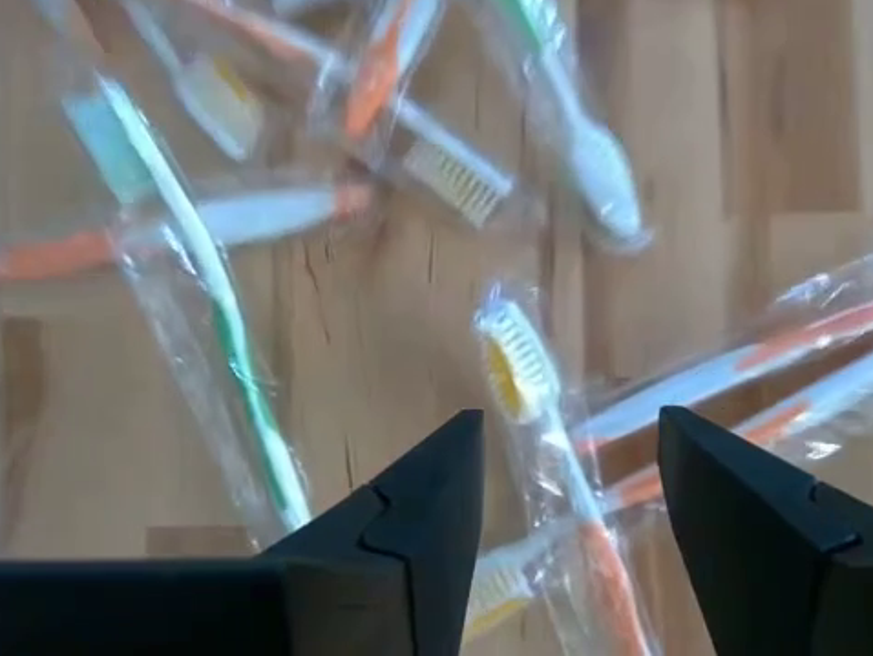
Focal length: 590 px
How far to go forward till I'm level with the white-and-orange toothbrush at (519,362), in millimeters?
The fingertips would draw even with the white-and-orange toothbrush at (519,362) after a forward move of 48 mm.

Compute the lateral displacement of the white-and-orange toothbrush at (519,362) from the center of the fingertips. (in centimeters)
The arm's lateral step to align the jaws with the white-and-orange toothbrush at (519,362) is 1.2 cm left.

